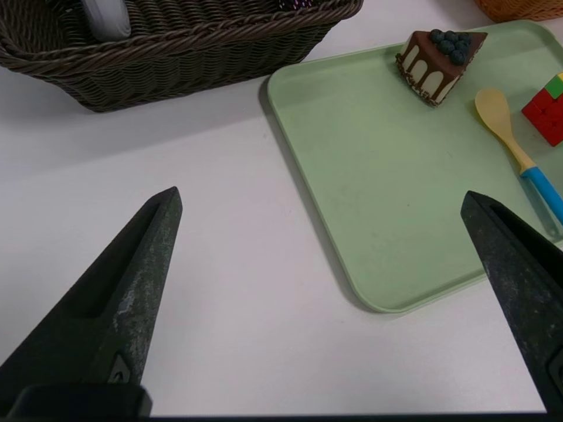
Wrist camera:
(1) need distance the point at column 345, row 374 to the point at column 472, row 319
Report lengths in meters. Reply in plain English.
Solution: Looks like 0.122 m.
(2) Do you have the tray in sight? Answer yes or no.
Solution: yes
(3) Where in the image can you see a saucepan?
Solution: There isn't a saucepan in this view.
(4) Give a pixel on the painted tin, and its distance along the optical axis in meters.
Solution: There isn't a painted tin in this view.
